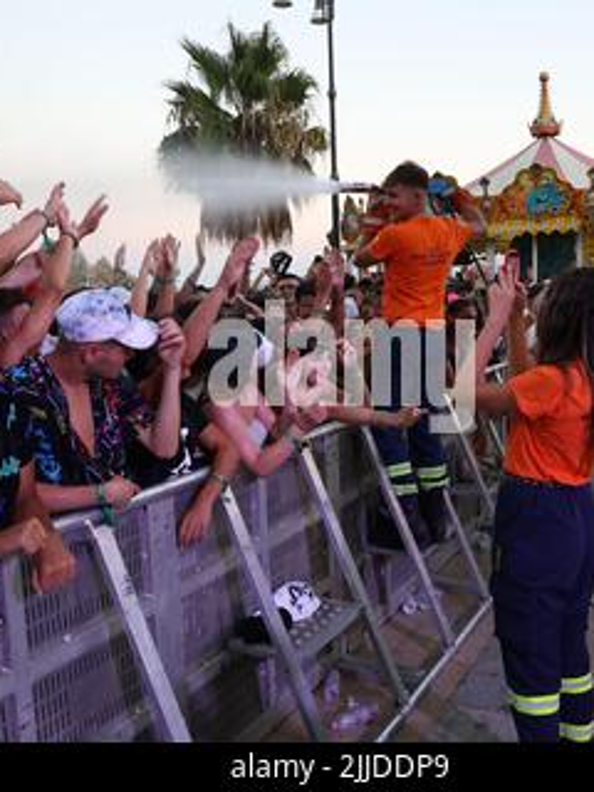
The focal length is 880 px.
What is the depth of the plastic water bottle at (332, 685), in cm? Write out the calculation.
Endpoints: (331, 669), (331, 706)
Physical size ≈ 17.6 cm
Apparent size = 706 − 669 = 37 px
Distance from the camera = focal length × physical size / apparent size = 880 × 17.6 / 37 = 418.6 cm
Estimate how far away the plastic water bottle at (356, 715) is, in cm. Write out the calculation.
Endpoints: (363, 700), (340, 734)
Physical size ≈ 18.6 cm
Apparent size = √((363 − 340)² + (734 − 700)²) = 41 px
Distance from the camera = focal length × physical size / apparent size = 880 × 18.6 / 41 = 399.2 cm
